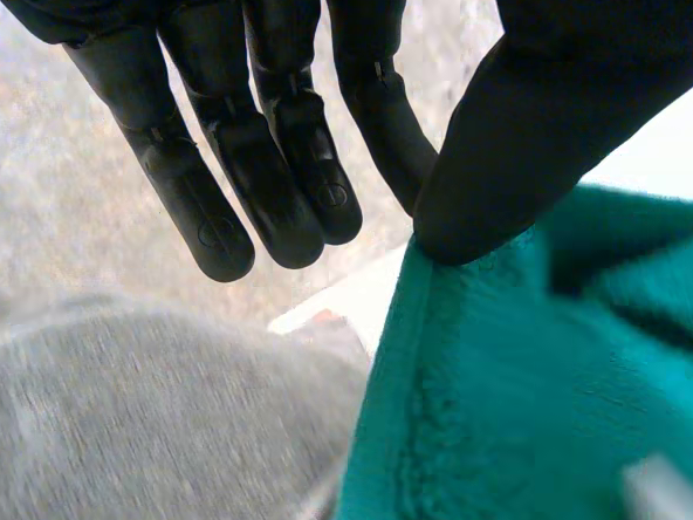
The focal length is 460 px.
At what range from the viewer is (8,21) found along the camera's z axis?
541 millimetres

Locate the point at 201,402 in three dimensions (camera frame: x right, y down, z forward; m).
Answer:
(-0.072, 0.071, 0.228)

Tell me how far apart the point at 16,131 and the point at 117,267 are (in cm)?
19.9

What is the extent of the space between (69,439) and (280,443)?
10.1cm

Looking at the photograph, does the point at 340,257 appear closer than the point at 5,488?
No

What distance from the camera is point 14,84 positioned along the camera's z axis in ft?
1.814

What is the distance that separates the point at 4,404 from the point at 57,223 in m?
0.434

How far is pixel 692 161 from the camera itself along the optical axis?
1.320 feet

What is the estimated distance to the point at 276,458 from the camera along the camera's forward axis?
213 millimetres

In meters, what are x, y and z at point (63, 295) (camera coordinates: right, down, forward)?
(-0.375, 0.048, 0.607)

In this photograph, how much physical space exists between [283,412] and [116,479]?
0.082m

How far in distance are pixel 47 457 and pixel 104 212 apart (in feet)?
1.470

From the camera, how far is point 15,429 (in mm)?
214

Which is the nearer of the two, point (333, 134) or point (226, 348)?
point (226, 348)

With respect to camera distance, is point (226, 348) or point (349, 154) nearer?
point (226, 348)

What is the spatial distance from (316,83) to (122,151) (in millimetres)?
262

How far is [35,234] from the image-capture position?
0.587 m

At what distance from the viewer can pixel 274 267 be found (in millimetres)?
637

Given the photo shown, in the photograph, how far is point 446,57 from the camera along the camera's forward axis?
61.8cm

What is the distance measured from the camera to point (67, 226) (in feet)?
1.936

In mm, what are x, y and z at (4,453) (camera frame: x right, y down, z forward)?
(-158, 89, 208)
